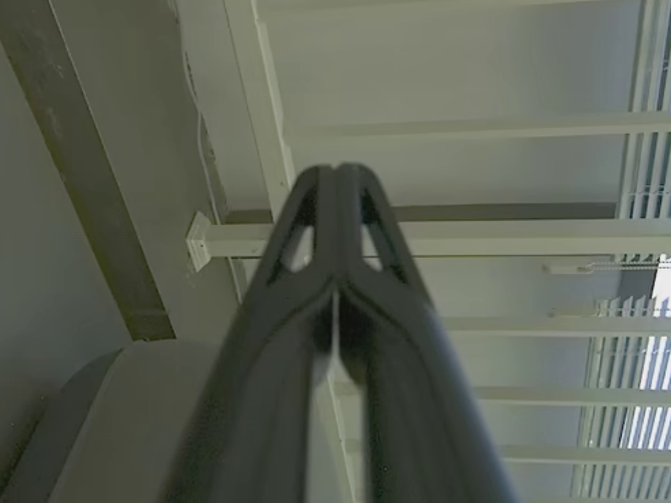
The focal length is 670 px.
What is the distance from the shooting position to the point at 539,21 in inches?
38.69

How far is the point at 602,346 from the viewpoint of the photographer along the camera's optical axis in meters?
1.23

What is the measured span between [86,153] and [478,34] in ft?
1.99

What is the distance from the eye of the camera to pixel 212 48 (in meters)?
1.03

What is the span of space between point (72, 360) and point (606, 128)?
29.47 inches

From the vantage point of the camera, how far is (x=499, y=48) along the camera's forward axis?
3.346 feet

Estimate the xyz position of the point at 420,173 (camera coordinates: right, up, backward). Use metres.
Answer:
(0.148, 0.137, -1.159)

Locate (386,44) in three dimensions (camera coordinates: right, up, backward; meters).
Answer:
(0.082, 0.330, -1.032)

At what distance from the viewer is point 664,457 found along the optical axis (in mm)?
1351

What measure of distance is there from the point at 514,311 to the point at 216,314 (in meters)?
0.55

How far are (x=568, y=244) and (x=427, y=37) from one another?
379 millimetres

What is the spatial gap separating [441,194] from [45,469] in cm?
75.2

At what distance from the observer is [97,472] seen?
2.172ft

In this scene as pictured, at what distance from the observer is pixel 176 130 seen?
1001 millimetres

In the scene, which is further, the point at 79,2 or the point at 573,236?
the point at 573,236

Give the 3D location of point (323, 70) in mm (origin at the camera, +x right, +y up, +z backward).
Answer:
(-18, 299, -1073)

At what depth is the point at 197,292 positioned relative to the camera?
1114 millimetres

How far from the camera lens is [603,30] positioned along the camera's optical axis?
3.223 feet

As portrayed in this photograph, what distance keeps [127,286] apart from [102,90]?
30.1 cm
